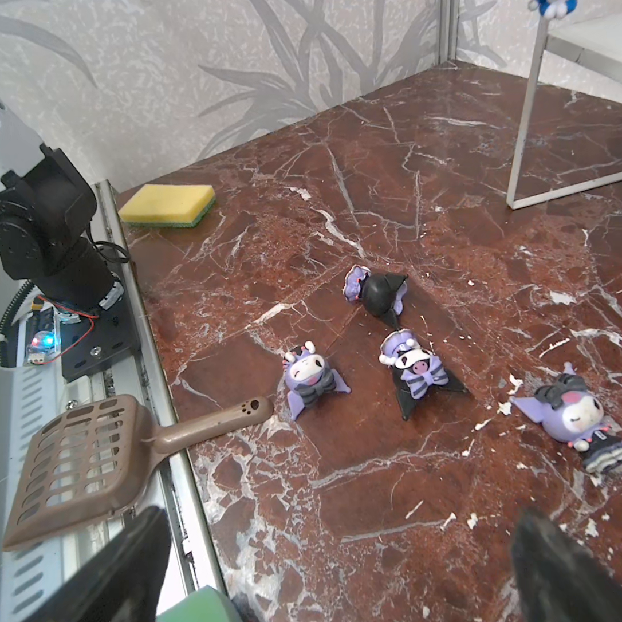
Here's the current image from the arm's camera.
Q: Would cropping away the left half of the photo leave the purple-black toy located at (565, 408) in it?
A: yes
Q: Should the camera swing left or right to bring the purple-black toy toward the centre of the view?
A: right
